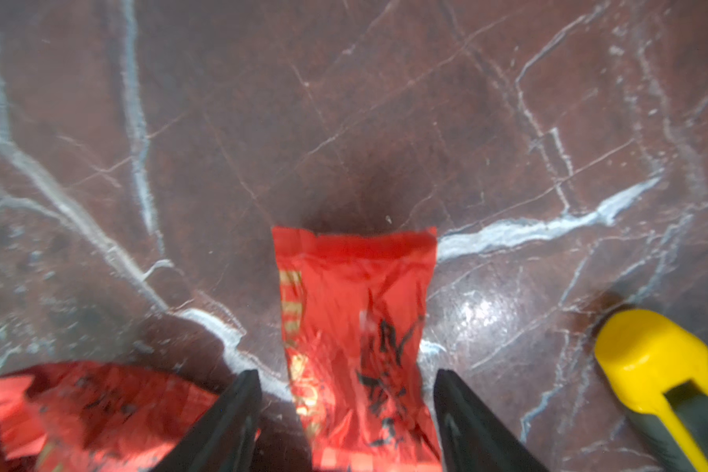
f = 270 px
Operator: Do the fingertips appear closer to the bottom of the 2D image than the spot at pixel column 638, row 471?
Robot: No.
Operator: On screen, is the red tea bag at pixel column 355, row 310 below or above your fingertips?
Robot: The red tea bag at pixel column 355, row 310 appears above the fingertips in the camera image.
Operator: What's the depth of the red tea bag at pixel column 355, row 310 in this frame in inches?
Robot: The distance from the camera to the red tea bag at pixel column 355, row 310 is 3.5 inches.
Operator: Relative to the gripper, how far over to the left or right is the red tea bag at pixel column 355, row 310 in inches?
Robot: In the left-right direction, the red tea bag at pixel column 355, row 310 is displaced from the claw by 0.1 inches right.
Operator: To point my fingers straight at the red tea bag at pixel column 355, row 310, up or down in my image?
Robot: In the wrist camera frame, the gripper points at the red tea bag at pixel column 355, row 310 by going up.
